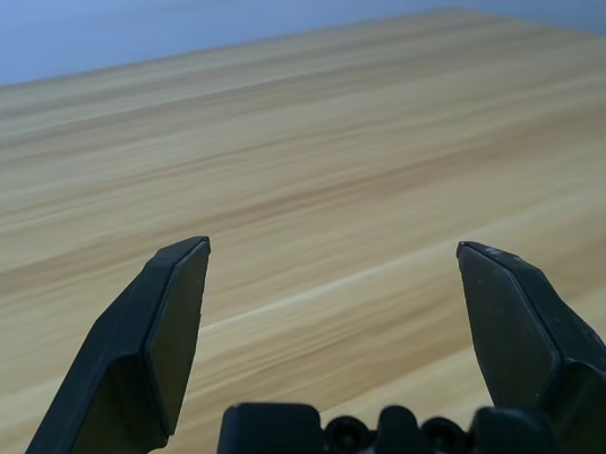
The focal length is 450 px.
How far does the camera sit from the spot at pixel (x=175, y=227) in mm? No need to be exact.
397 mm
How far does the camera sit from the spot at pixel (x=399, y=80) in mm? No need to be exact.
702 mm
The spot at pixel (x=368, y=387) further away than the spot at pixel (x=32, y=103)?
no
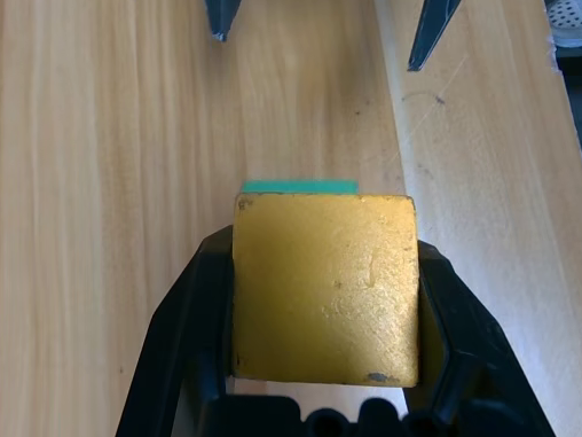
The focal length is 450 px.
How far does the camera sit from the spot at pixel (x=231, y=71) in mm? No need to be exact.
255 mm
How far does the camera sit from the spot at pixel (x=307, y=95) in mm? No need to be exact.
249 mm
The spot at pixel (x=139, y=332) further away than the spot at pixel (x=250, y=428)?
yes
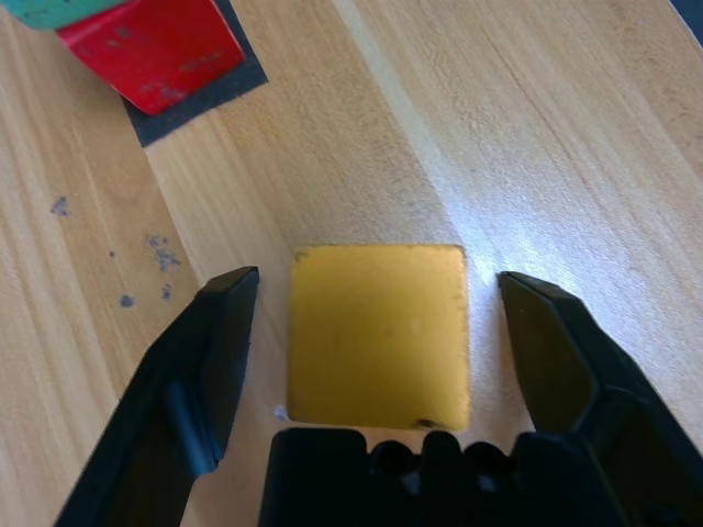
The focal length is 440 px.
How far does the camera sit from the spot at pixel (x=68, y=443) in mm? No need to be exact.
138 mm
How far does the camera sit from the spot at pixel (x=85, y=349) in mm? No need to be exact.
142 mm
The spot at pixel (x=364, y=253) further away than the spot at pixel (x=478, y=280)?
no
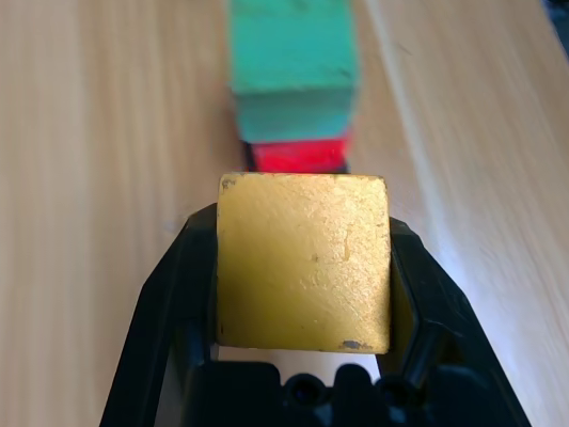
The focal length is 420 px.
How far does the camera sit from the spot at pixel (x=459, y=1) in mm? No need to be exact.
229 mm
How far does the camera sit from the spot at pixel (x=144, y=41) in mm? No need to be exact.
230 mm
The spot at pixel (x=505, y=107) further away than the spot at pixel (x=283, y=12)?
yes
